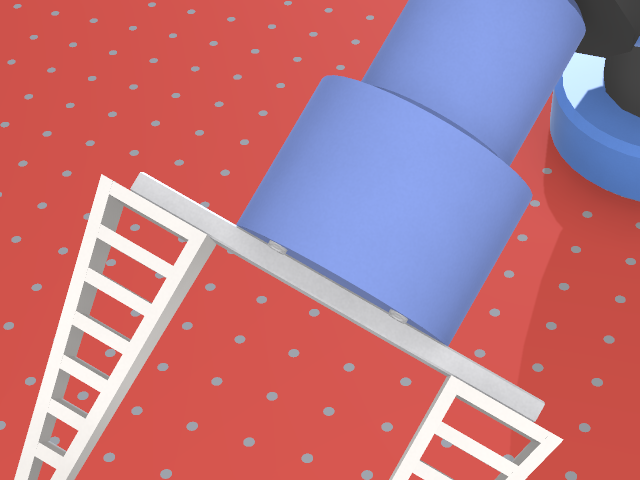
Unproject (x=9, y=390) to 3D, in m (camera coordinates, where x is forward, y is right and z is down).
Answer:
(0.588, -0.141, 0.068)

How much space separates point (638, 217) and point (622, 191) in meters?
0.02

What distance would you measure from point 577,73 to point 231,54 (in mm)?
208

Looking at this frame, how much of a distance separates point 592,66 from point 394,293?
16.41 inches

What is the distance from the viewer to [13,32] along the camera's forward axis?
2.611 feet

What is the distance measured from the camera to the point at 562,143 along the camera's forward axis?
68.1 cm

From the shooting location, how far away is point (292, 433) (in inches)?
22.22

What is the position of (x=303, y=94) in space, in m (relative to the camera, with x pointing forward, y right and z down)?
(0.740, -0.009, -0.083)

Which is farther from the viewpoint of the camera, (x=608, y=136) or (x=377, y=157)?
(x=608, y=136)

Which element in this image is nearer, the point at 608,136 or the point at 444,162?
the point at 444,162

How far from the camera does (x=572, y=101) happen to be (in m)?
0.67

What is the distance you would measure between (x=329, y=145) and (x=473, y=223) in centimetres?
4.0

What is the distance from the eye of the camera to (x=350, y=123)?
1.036 ft

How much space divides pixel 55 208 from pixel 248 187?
0.10 metres

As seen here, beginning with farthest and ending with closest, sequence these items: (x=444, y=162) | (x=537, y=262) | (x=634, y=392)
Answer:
(x=537, y=262) → (x=634, y=392) → (x=444, y=162)

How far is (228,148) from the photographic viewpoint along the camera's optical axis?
0.71 m

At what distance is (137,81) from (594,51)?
436mm

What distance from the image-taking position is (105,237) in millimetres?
333

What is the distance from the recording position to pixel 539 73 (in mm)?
329

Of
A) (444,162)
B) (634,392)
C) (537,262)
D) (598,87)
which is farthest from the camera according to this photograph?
(598,87)

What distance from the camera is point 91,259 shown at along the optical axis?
1.096 ft

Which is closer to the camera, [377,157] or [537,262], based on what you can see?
[377,157]

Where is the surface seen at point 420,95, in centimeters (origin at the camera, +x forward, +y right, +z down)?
(32.2, 2.5, -3.6)
